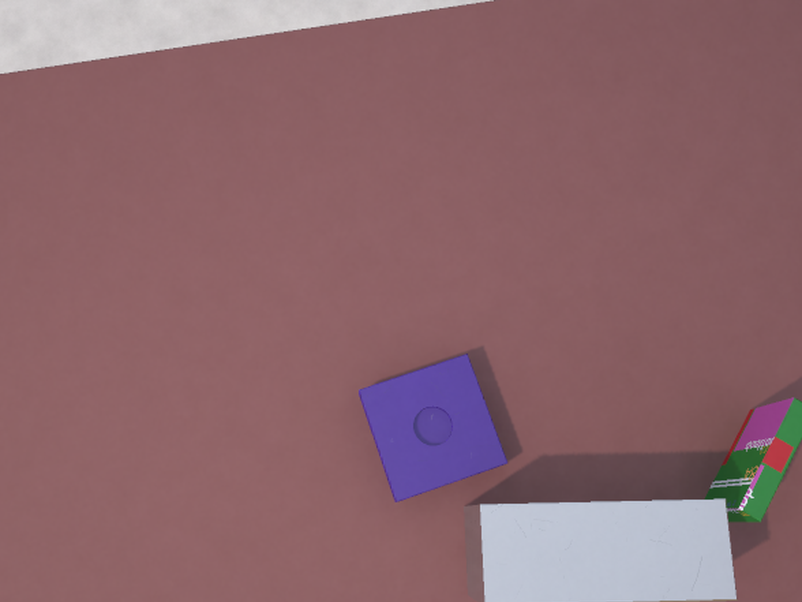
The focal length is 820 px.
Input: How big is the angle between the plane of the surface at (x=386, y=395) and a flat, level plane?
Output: 0°
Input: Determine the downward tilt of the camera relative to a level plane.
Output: 75°
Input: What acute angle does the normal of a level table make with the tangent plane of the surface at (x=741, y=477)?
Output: 0°
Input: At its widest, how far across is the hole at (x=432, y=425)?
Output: 2.0 cm
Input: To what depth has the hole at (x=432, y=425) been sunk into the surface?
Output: 0.4 cm
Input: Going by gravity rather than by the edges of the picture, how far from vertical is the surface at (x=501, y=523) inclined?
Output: 90°
